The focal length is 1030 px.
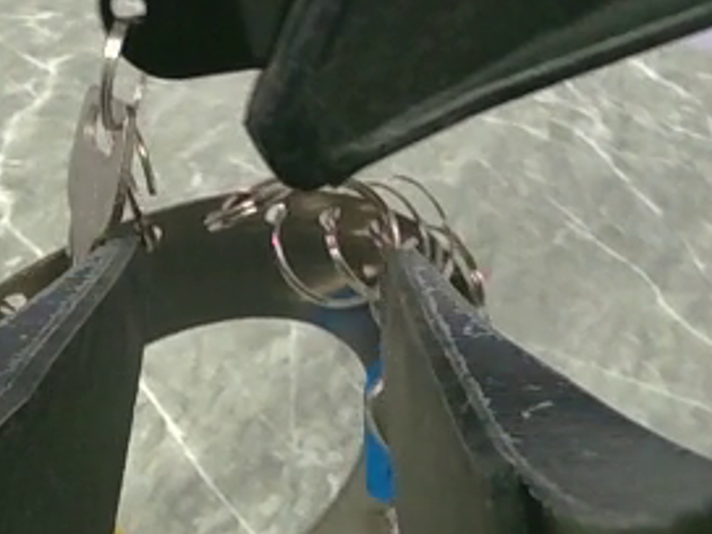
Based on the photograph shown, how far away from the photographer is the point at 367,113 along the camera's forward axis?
140 millimetres

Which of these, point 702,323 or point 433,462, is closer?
point 433,462

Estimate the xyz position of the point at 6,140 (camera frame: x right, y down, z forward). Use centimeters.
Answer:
(-19.7, -7.1, 56.4)

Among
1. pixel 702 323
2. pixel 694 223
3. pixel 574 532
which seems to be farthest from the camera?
pixel 694 223

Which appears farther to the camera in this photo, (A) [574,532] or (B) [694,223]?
(B) [694,223]

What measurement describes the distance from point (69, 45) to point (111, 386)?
1.862 ft

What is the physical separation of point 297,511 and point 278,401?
5.4 centimetres

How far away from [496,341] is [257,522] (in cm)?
29.3

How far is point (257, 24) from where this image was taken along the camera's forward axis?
15.3cm

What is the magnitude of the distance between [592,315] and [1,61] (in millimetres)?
397

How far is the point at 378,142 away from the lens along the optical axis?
0.141 meters

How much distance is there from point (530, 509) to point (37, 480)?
1.97 inches

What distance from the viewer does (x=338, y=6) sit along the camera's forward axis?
0.133 meters

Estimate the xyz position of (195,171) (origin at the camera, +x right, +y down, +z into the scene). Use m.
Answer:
(-0.087, -0.052, 0.549)

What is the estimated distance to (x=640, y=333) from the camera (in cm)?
46.7

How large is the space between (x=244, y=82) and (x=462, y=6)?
497mm

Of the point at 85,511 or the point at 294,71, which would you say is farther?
the point at 294,71

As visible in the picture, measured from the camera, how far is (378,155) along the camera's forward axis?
0.143 m

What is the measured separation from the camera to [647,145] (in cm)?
58.2

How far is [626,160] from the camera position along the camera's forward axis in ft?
1.871

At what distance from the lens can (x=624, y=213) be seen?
1.754ft

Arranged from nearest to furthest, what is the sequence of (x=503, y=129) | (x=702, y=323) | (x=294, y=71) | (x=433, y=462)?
(x=433, y=462), (x=294, y=71), (x=702, y=323), (x=503, y=129)

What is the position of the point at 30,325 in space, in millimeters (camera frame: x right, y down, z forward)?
(-35, 6, 109)
